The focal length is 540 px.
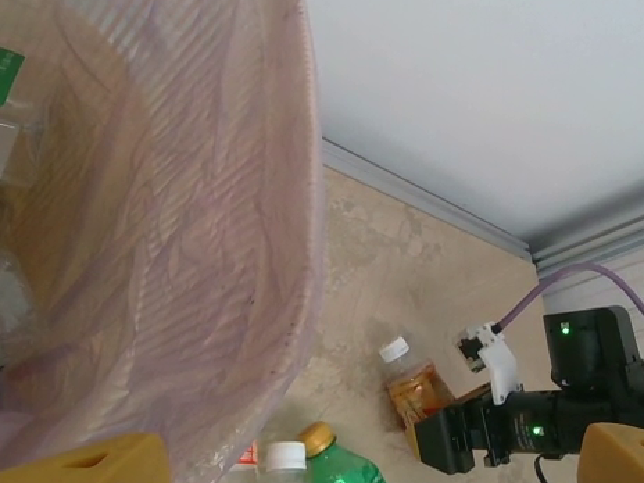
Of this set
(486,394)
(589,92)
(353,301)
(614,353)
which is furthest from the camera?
(589,92)

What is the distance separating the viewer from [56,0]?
247 mm

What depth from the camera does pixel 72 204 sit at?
29.0 cm

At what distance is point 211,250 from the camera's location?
0.179 m

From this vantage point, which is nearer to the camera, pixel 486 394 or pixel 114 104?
pixel 114 104

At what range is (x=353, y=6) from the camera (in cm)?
58.2

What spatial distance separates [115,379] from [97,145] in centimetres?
13.7

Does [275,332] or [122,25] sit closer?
[275,332]

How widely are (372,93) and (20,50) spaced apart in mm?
484

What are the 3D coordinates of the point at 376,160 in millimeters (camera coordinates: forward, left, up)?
(811, -83, 121)

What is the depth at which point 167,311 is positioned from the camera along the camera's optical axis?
0.187 m

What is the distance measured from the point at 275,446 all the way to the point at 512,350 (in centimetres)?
48.1

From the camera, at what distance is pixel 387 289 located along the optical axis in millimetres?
645

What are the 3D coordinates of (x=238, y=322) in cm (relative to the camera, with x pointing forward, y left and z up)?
(15.5, 2.4, -2.3)

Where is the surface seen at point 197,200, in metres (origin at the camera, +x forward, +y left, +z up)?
(0.196, 0.044, 0.014)

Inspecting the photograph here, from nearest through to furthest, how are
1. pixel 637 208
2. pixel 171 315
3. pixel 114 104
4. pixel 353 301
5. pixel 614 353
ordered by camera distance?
pixel 171 315
pixel 114 104
pixel 614 353
pixel 353 301
pixel 637 208

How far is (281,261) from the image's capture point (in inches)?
5.89

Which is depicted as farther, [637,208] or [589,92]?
[637,208]

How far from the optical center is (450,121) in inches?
29.15

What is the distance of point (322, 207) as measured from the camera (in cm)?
15.3

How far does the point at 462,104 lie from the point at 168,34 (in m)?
0.548

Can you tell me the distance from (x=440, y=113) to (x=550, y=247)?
0.417m

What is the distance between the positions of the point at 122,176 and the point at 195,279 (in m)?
0.099
